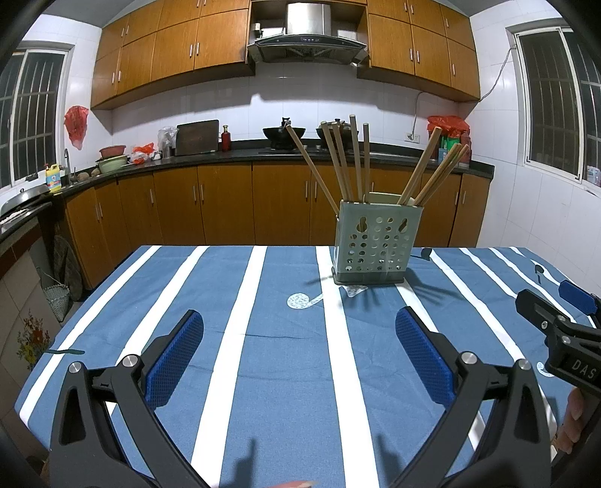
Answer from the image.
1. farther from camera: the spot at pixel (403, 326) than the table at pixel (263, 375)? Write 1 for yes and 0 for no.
0
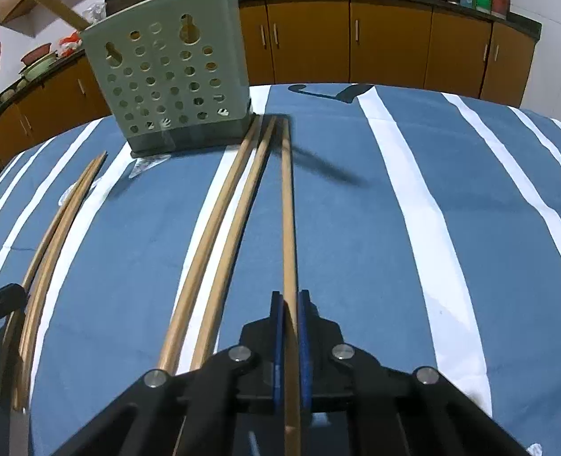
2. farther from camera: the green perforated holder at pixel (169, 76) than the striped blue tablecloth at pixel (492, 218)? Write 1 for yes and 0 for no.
1
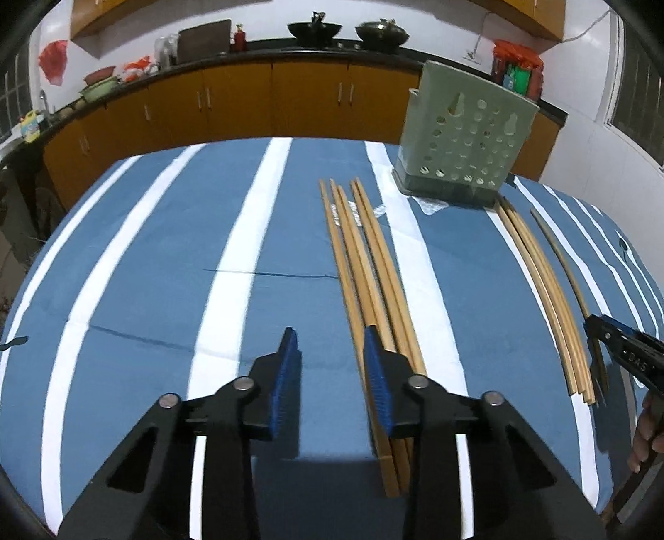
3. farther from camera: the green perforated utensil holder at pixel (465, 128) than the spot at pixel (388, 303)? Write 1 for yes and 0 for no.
1
